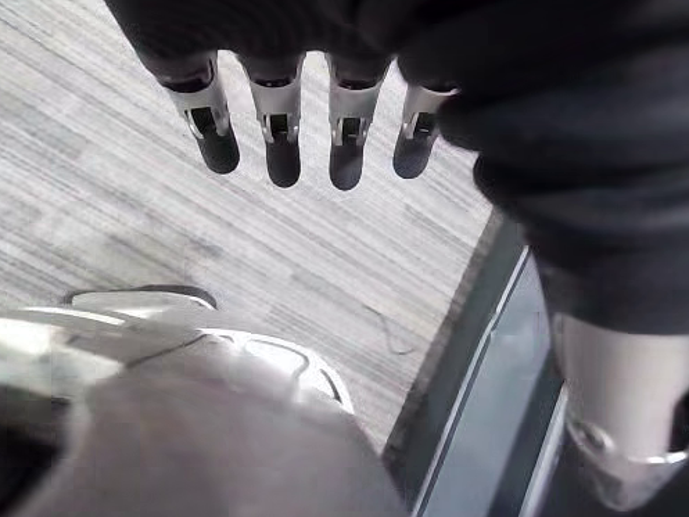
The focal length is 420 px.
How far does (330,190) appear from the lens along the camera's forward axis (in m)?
0.659

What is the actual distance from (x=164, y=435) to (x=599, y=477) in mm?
114

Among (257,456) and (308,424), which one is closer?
(257,456)

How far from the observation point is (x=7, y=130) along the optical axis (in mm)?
512

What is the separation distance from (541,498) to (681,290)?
2.099ft

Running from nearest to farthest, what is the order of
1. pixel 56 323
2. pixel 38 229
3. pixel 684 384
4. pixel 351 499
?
pixel 684 384
pixel 351 499
pixel 56 323
pixel 38 229

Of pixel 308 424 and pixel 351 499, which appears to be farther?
pixel 308 424

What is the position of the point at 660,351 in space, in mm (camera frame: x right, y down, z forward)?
(52, 15, 71)

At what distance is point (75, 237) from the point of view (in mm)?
527

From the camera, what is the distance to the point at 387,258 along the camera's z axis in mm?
678

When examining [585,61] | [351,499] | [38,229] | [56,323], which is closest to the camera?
[585,61]

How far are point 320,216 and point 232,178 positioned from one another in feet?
0.463

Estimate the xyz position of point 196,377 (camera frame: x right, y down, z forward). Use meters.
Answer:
(-0.059, 0.047, 0.163)

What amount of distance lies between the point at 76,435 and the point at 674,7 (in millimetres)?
155

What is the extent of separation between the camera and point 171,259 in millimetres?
565

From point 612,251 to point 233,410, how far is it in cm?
12.1

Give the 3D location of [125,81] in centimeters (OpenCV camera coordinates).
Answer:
(-29.1, -23.4, 56.5)

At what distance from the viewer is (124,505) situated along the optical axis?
97 mm

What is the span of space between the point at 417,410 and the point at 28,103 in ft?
2.229

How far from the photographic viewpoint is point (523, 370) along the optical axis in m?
0.585

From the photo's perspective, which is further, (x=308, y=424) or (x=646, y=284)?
(x=308, y=424)

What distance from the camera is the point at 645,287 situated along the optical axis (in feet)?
0.212

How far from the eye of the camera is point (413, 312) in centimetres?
68.1
